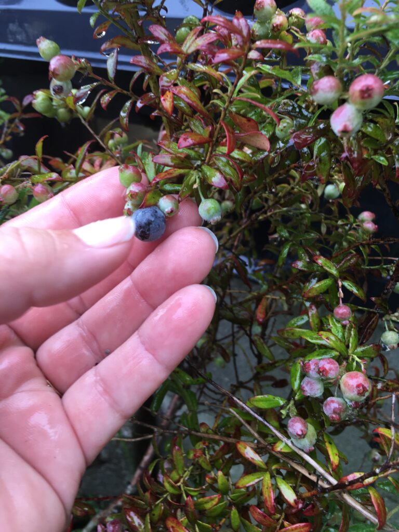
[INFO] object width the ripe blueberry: 12 millimetres
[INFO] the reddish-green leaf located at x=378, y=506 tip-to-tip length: 15 millimetres
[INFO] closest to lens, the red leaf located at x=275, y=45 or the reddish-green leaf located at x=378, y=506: the red leaf
